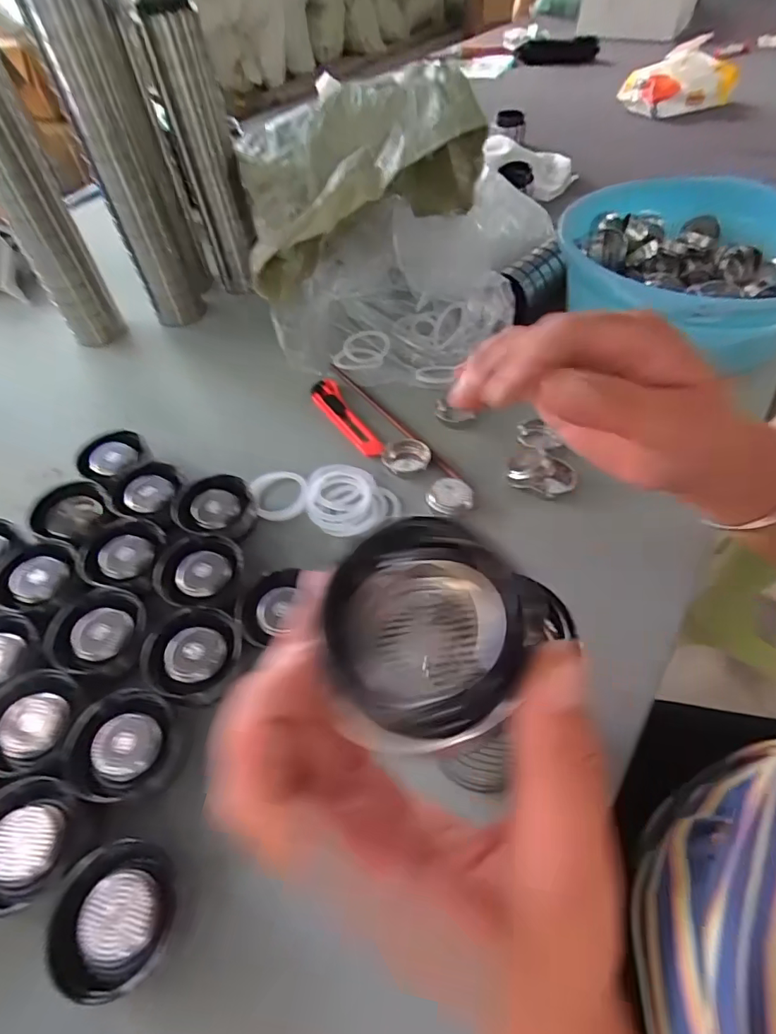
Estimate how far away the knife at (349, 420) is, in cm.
54.7
